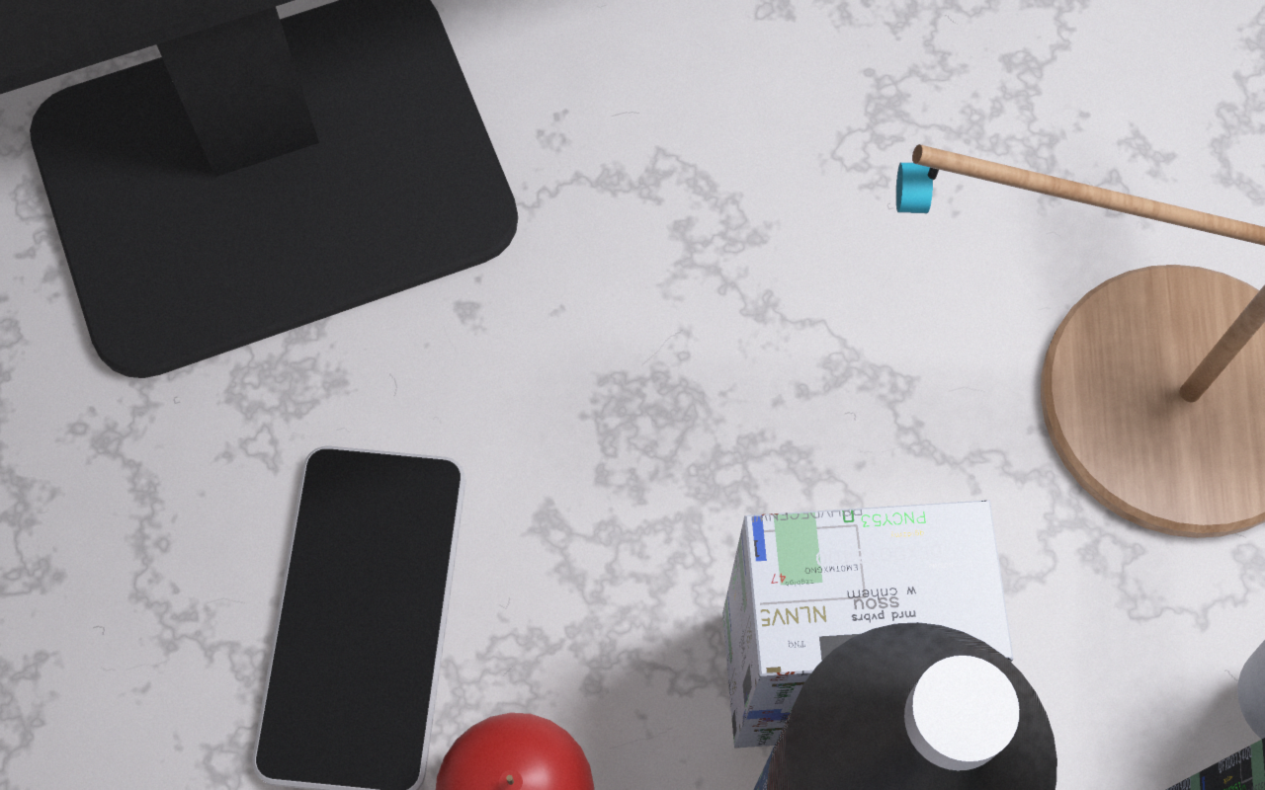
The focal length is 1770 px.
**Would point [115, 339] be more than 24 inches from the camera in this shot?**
Yep.

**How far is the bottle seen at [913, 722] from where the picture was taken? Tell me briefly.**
It's about 19.7 inches away.

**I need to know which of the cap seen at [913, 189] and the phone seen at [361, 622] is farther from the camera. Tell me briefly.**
The farther one is the phone.

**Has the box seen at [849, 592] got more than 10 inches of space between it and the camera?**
Yep.

